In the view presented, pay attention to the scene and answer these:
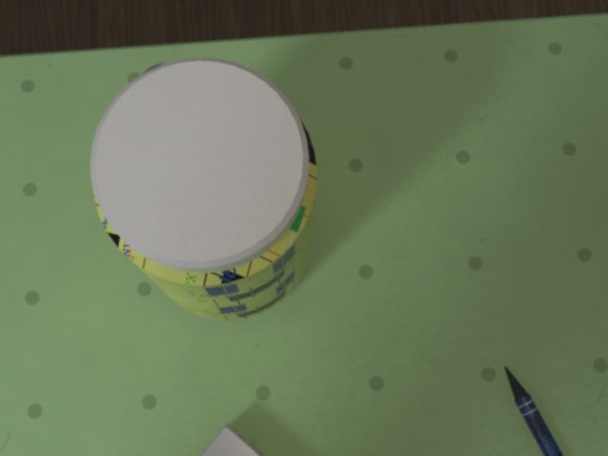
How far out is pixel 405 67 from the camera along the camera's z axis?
46.1cm

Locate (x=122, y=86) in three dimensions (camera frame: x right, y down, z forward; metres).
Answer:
(-0.090, -0.070, 0.457)

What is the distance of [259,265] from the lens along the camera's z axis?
313 mm

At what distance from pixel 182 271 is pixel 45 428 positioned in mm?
163

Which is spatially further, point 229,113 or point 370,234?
point 370,234

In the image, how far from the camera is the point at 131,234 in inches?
11.64

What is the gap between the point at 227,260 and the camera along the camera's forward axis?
29.6cm

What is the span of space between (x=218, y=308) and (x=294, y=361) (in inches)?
2.66

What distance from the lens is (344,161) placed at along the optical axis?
451mm

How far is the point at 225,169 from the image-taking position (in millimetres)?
300

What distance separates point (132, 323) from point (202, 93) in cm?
16.4

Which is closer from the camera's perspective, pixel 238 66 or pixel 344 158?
pixel 238 66

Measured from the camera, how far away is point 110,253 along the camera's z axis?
0.44m

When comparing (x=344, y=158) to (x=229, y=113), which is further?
(x=344, y=158)

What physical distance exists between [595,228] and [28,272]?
273 mm

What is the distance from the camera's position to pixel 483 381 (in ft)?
1.41

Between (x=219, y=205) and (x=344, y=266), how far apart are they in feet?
0.50

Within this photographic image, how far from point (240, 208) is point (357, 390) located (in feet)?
0.53

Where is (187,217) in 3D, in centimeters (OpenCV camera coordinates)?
(-3.8, -0.4, 29.7)

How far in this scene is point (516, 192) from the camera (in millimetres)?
449

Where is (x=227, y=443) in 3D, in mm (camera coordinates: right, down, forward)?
(-33, 94, 401)
